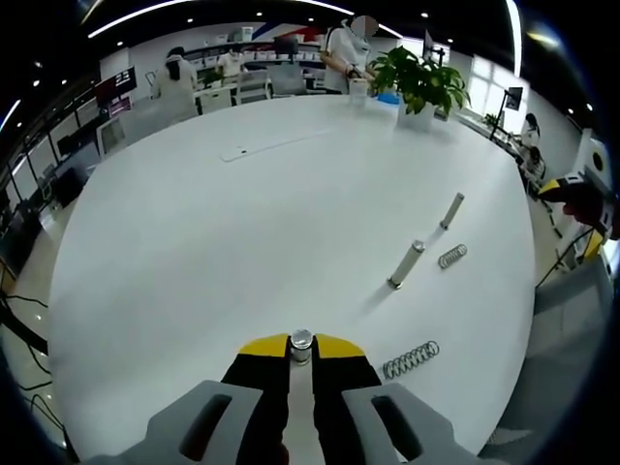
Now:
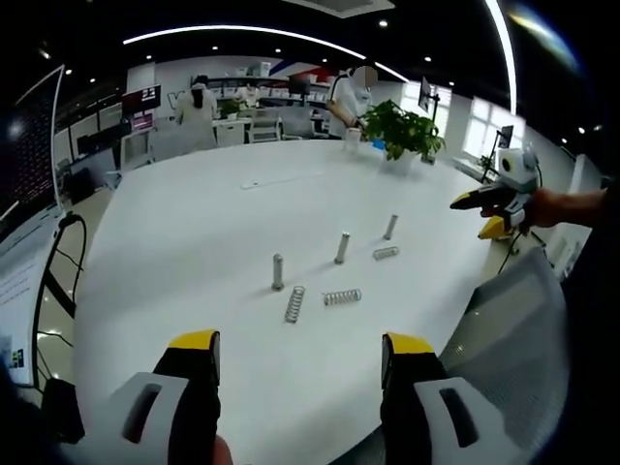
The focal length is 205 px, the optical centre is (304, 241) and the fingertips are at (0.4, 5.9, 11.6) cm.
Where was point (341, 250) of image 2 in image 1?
[404, 269]
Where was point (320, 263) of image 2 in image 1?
[370, 293]
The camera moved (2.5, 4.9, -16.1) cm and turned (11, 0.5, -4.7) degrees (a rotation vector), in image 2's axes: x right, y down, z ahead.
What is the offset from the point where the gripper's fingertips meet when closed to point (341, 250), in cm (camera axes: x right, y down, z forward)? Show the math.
Match in image 1: (404, 269)
Lens distortion: small
Without the rotation = (404, 269) rotated by (-11, -0.5, 4.7) degrees = (402, 319)
Parallax in y = 319 - 250 = 69 px
Pixels from centre = 319 - 241 = 78 px
Depth = (focal length × move down - pixels from centre × move ahead) / parallax = (205 × 4.9 - 78 × (-16.1)) / 69 = (1004.5 - (-1255.8)) / 69 = 2260.3 / 69 = 32.8 cm
Right of the camera = (x - centre x) × depth / focal length = (341 - 304) × 32.8 / 205 = 5.9 cm
Down from the camera = (y - centre y) × depth / focal length = (250 - 241) × 32.8 / 205 = 1.4 cm
From the fingertips = (right, down, depth) - fingertips = (5.9, 1.4, 32.8) - (0.4, 5.9, 11.6) = (5.5, -4.5, 21.2) cm
Would the fingertips close on that exact spot? no
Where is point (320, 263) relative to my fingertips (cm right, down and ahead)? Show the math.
Match in image 1: (370, 293)
Lens distortion: small
Without the rotation = (370, 293) rotated by (-11, -0.5, 4.7) degrees = (366, 343)
Parallax in y = 343 - 263 = 80 px
Pixels from centre = 343 - 241 = 102 px
Depth = (focal length × move down - pixels from centre × move ahead) / parallax = (205 × 4.9 - 102 × (-16.1)) / 80 = (1004.5 - (-1642.2)) / 80 = 2646.7 / 80 = 33.1 cm
Right of the camera = (x - centre x) × depth / focal length = (320 - 304) × 33.1 / 205 = 2.6 cm
Down from the camera = (y - centre y) × depth / focal length = (263 - 241) × 33.1 / 205 = 3.6 cm
From the fingertips = (right, down, depth) - fingertips = (2.6, 3.6, 33.1) - (0.4, 5.9, 11.6) = (2.2, -2.3, 21.5) cm
Would the fingertips close on that exact spot? no
